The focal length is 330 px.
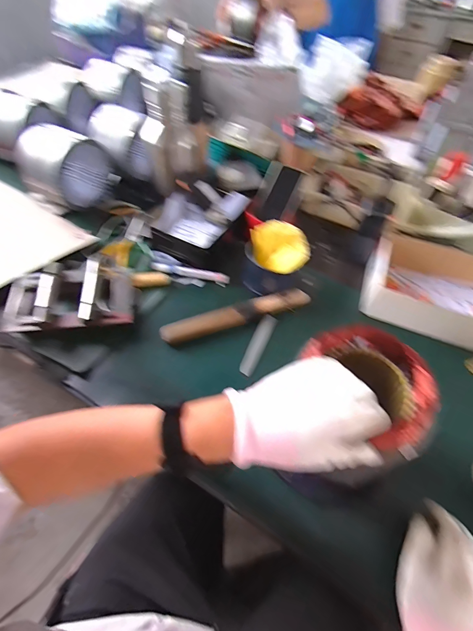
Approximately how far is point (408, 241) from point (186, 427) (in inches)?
26.31

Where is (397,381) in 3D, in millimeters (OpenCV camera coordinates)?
(188, 77, 383)

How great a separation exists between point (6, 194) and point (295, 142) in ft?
2.600

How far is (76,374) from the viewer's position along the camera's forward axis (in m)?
0.519

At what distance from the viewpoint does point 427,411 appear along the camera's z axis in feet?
1.115

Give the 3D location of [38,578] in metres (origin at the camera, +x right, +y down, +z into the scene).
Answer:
(-0.546, 0.723, 0.901)

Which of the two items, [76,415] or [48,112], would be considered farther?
[48,112]

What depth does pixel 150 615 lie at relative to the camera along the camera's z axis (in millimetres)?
428

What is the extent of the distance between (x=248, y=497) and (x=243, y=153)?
0.815m

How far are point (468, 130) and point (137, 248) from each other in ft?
3.331

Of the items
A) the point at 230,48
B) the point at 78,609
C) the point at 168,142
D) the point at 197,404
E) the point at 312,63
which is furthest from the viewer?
the point at 230,48

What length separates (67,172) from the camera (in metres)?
0.674

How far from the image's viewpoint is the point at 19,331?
531mm

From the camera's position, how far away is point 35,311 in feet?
1.754

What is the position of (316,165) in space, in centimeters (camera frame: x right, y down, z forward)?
(21.6, -40.2, 87.9)

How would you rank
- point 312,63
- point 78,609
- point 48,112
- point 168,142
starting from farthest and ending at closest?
point 312,63 → point 48,112 → point 168,142 → point 78,609

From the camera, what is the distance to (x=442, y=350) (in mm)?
604

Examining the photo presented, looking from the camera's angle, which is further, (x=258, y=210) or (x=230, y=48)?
(x=230, y=48)

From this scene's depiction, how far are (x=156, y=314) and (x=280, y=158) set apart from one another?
564 millimetres

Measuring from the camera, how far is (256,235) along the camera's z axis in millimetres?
630

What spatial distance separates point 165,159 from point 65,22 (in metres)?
1.004

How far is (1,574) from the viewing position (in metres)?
1.008
